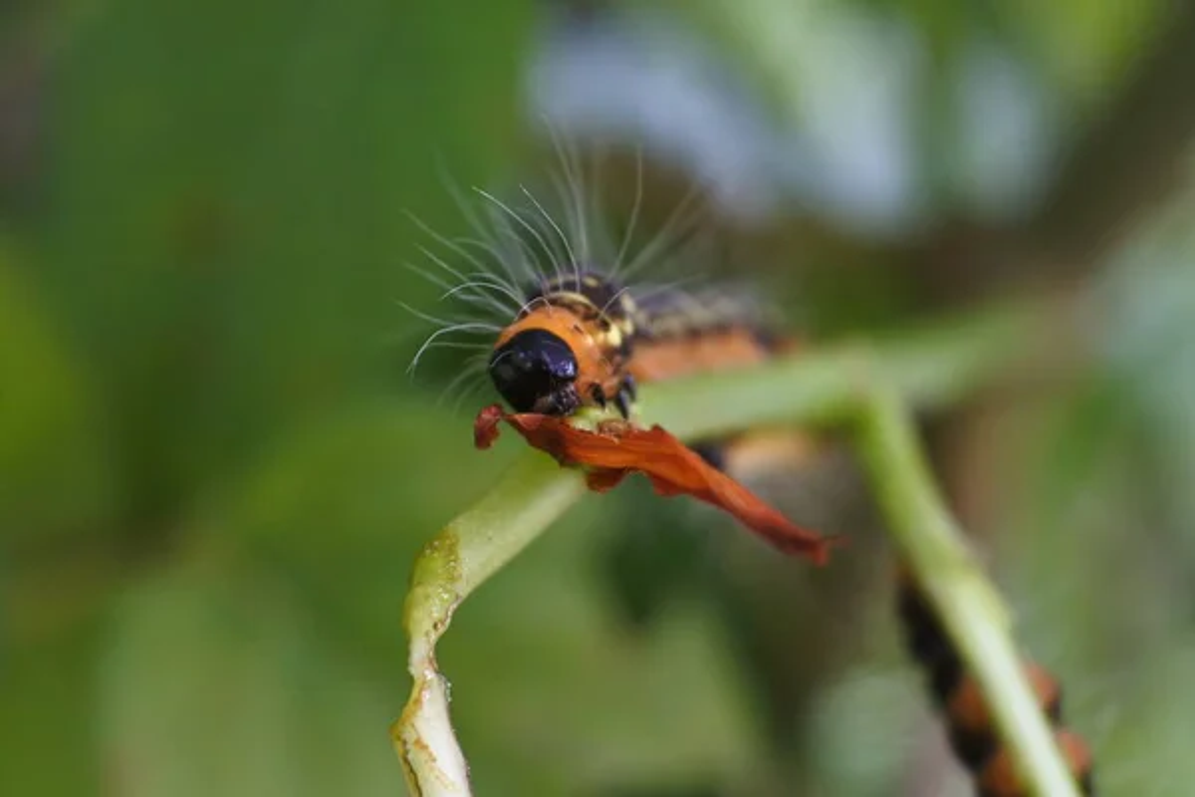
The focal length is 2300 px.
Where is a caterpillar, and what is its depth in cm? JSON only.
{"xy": [614, 343], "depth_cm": 10.5}
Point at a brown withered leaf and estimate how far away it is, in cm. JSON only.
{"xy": [658, 465], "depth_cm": 8.9}
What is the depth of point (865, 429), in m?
0.123
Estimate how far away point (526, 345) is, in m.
0.096
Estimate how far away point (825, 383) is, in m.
0.123
